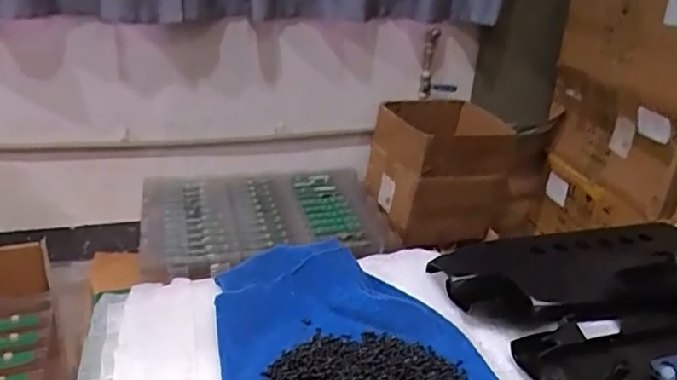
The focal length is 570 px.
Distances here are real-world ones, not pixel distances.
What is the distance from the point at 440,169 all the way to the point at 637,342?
1.222 meters

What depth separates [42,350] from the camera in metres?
0.713

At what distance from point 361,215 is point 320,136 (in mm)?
265

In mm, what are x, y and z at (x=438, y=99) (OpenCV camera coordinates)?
(299, -271, 1689)

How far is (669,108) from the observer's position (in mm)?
1260

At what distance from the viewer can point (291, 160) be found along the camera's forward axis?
1.745 m

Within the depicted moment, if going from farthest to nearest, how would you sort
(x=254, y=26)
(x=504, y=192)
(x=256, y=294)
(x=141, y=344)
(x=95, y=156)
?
(x=504, y=192), (x=95, y=156), (x=254, y=26), (x=256, y=294), (x=141, y=344)

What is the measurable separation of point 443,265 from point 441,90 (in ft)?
4.174

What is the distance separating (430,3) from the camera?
1.587 m

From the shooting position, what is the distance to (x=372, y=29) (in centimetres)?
149.2

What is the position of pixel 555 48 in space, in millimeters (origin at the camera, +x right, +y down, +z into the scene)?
(649, -422, 1693)

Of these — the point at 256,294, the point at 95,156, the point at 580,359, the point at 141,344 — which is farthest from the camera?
the point at 95,156

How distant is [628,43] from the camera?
136.4cm

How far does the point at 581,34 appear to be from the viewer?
1442 mm

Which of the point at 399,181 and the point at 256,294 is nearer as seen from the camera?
the point at 256,294

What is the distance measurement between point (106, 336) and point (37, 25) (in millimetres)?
968

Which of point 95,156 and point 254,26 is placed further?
point 95,156

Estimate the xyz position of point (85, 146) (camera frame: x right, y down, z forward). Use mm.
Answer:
(-684, -117, 1533)

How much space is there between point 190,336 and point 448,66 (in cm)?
137.6

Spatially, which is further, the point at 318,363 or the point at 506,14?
the point at 506,14

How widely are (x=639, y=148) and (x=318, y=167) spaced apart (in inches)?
35.39

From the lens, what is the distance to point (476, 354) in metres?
0.378

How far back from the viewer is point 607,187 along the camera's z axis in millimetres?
1514
